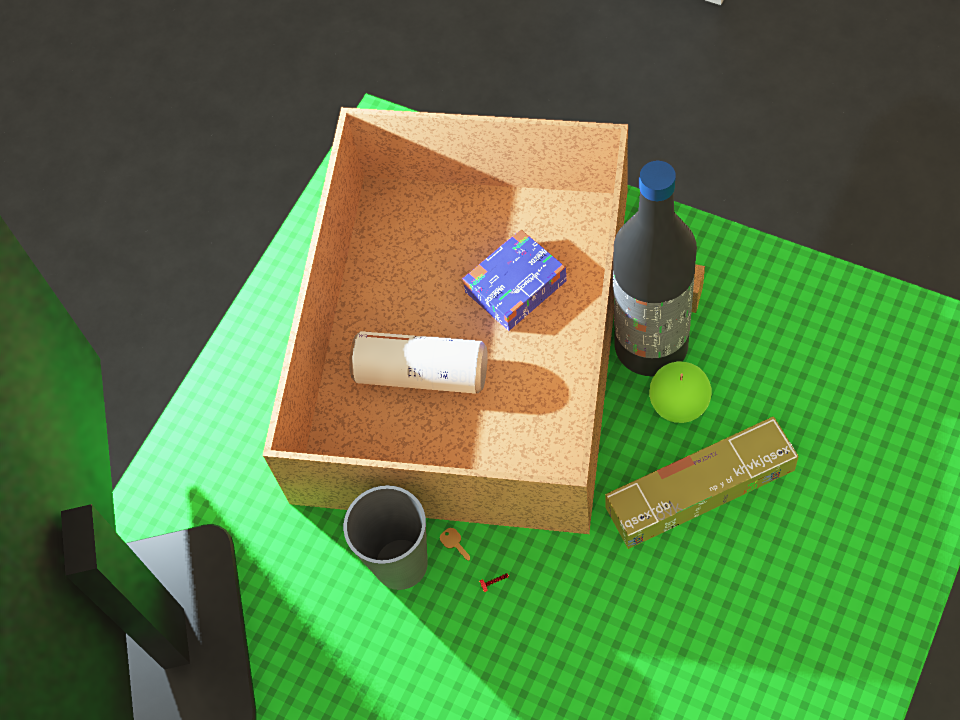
### I need to know which of the surface at (537,106) and the box @ (515,279) is farther from the camera.
the surface at (537,106)

### I need to know which of the key @ (453,541) and the surface at (117,74) is farther from the camera.
the surface at (117,74)

### Find the depth of the cup @ (389,535). I need it in metres.
1.38 metres

### How far does the camera sit from the surface at (745,337)? I need it in metres.
1.46 metres

